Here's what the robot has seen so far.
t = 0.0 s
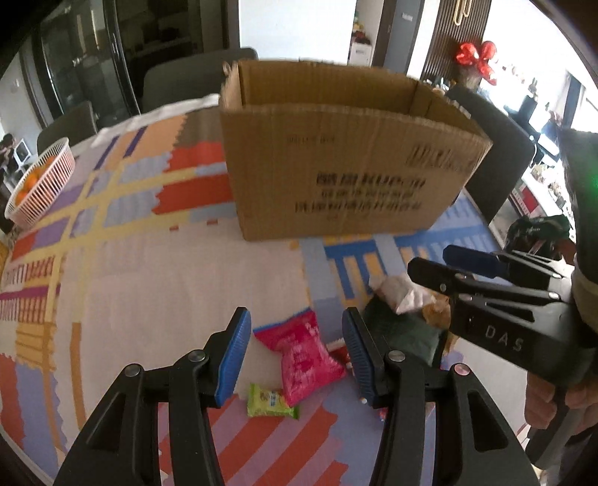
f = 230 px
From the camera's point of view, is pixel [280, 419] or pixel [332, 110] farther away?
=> As for pixel [332, 110] and pixel [280, 419], the farther away is pixel [280, 419].
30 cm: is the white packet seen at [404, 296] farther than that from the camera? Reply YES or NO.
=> NO
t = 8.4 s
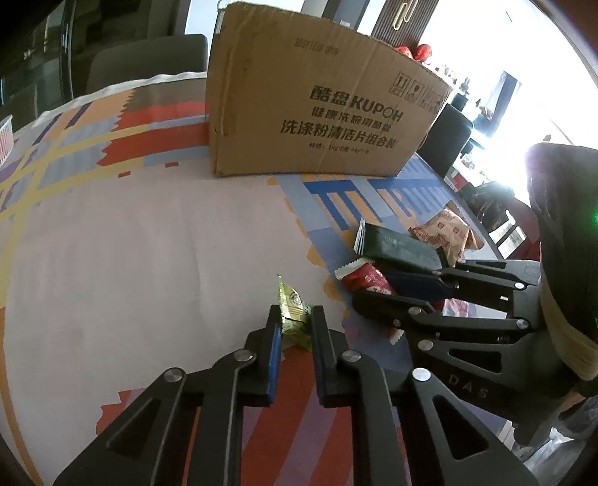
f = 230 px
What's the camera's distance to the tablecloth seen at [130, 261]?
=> The tablecloth seen at [130, 261] has a depth from the camera of 12.6 cm.
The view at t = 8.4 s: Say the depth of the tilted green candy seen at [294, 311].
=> The range from the camera to the tilted green candy seen at [294, 311] is 11.4 cm.
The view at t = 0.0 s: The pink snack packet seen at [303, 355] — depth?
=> The camera sees the pink snack packet seen at [303, 355] at a depth of 16.2 cm.
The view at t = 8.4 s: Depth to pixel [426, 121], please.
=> Pixel [426, 121] appears at a camera distance of 19.1 cm.
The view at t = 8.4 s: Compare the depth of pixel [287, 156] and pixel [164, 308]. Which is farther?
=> Between pixel [287, 156] and pixel [164, 308], the object deeper in the scene is pixel [287, 156].
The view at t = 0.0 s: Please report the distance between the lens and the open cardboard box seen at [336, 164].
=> The open cardboard box seen at [336, 164] has a depth from the camera of 15.7 cm.
